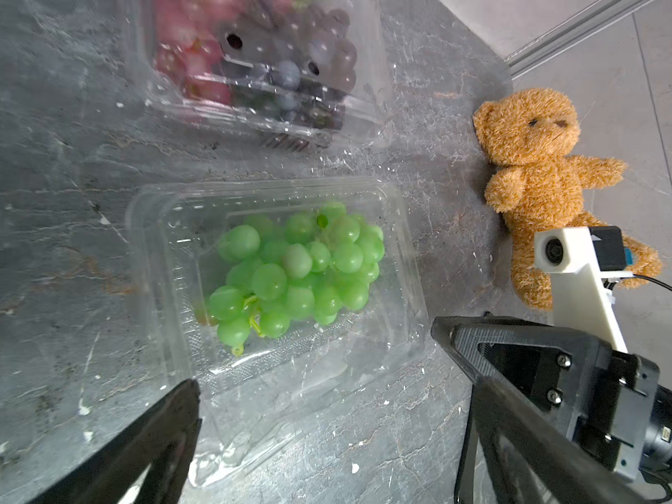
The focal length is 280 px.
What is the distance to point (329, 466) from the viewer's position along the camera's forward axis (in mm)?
228

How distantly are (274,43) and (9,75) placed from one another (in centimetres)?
13.9

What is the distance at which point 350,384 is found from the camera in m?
0.247

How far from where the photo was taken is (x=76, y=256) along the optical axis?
153 mm

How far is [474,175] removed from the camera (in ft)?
1.377

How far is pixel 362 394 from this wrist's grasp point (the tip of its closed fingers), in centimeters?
17.3

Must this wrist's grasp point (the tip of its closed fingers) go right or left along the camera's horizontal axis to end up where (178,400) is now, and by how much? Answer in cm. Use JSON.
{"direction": "left", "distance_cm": 4.8}

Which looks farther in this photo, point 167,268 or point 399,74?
point 399,74

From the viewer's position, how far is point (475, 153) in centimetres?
43.0

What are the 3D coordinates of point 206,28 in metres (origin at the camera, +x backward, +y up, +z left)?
(-0.161, 0.122, 0.075)

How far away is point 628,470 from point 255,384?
0.217 meters

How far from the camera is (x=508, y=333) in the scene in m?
0.172

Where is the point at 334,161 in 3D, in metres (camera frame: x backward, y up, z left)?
(-0.265, 0.080, 0.002)

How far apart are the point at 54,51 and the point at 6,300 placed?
0.423ft

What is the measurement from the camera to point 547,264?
21.2 cm

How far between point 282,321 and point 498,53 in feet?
2.292

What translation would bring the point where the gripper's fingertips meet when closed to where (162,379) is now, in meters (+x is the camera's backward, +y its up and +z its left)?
(-0.073, -0.023, 0.104)

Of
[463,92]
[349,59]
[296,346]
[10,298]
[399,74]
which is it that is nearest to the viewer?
[10,298]

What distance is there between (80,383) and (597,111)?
772 millimetres

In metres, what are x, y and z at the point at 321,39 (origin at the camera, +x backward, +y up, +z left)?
(-0.183, 0.133, 0.009)

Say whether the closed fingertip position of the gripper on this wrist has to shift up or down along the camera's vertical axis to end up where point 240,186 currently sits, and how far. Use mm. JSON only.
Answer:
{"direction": "up", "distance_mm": 93}

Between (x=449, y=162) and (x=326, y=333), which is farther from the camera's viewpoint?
(x=449, y=162)

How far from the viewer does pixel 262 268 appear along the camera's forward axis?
15.4cm

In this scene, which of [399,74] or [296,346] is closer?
[296,346]

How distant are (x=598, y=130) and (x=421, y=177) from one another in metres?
0.429

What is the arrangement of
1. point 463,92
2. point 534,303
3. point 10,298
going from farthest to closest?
1. point 463,92
2. point 534,303
3. point 10,298

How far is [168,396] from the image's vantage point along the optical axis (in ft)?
0.277
